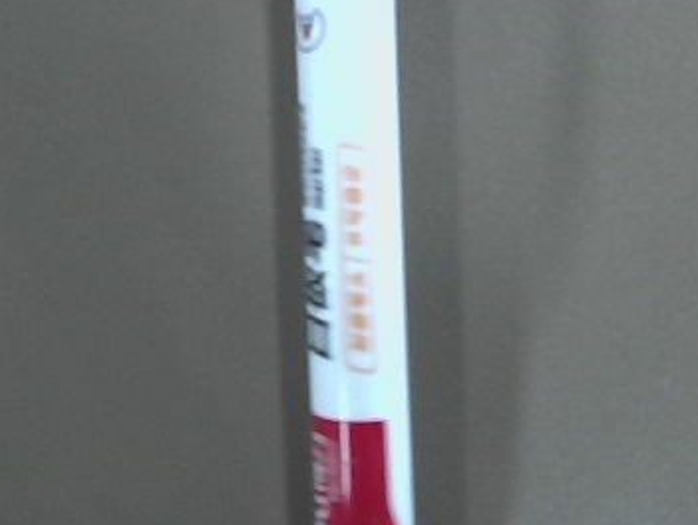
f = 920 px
The picture puts the spot at (450, 289) at a depth of 0.15 meters.
The z-distance from the camera to the spot at (261, 347) is 0.15 meters.
Looking through the camera, the spot at (440, 185) is about 0.15 meters away.
From the lens, the spot at (452, 323) is about 0.15 meters away.
The distance between the lens and the spot at (349, 402) is 0.14 meters.
As the crow flies, the spot at (488, 299) to the spot at (26, 512) is 0.08 meters.
